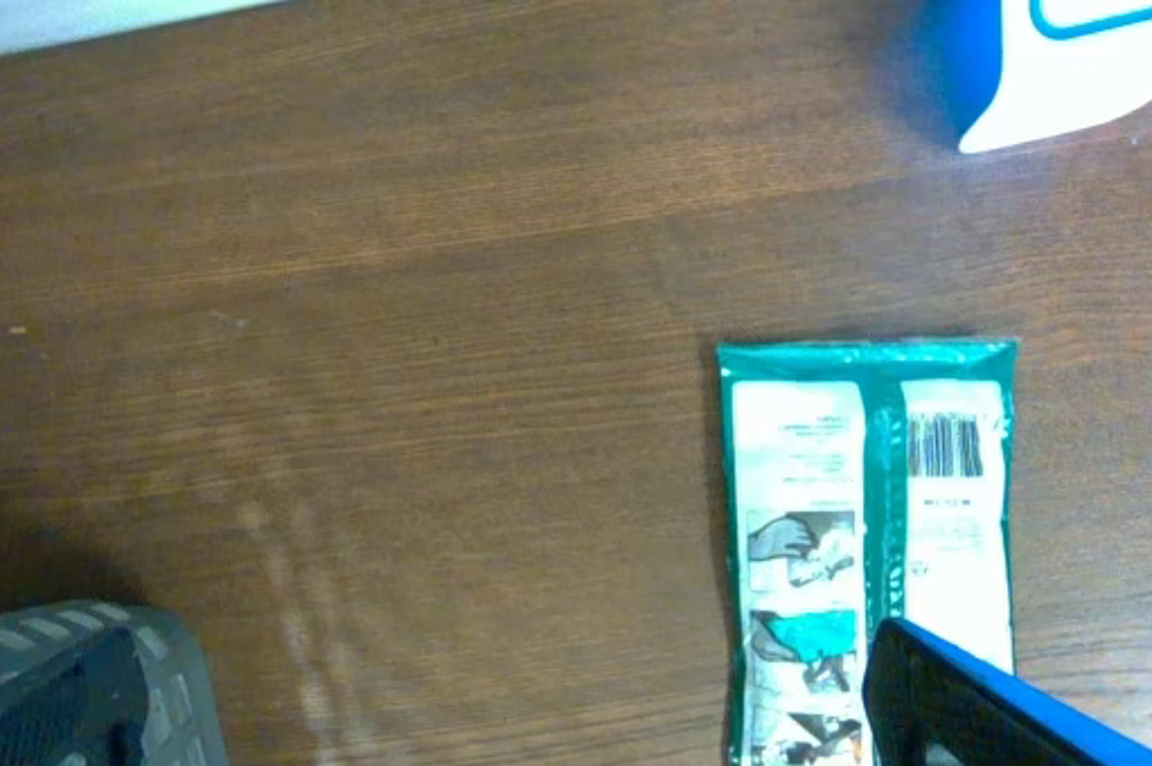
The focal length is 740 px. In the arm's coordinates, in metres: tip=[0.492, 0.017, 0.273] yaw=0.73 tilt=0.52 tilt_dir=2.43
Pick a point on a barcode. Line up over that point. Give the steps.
Barcode: at (945, 458)
Where the gripper would land: (549, 508)
Gap right in the picture ≈ 0.188 m
Gap up in the picture ≈ 0.027 m
Picture right, in the arm's axes = (cos(yaw), sin(yaw)) = (cos(0.73), sin(0.73)) = (0.745, 0.667)
Picture up, in the arm's axes = (-sin(yaw), cos(yaw)) = (-0.667, 0.745)
Move = gap right × picture right + gap up × picture up = 0.188 × (0.745, 0.667) + 0.027 × (-0.667, 0.745) = (0.122, 0.146) m
Goal = tip + move = (0.492, 0.017) + (0.122, 0.146) = (0.614, 0.163) m
Length of the move = √(0.122² + 0.146²) = 0.190 m
Lined up before the move (within 0.02 m)? 0.190 ≥ 0.02, so no
